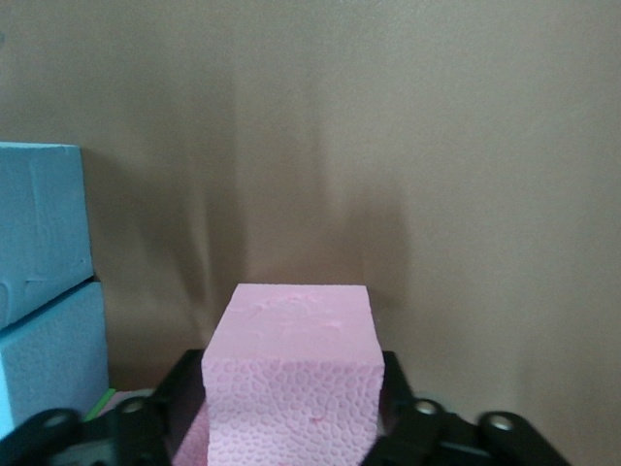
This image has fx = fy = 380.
Relative to my fingers, the blue block at [46, 261] is on my left.
Expressed in the hand's own frame, the displacement to the pink block at [294, 363] is 0.4 centimetres right, 2.6 centimetres up and 4.3 centimetres back.
The camera is separated from the blue block at [46, 261] by 14.5 centimetres.
In the gripper frame, the vertical correction needed to align with the blue block at [46, 261] is 5.4 centimetres up.
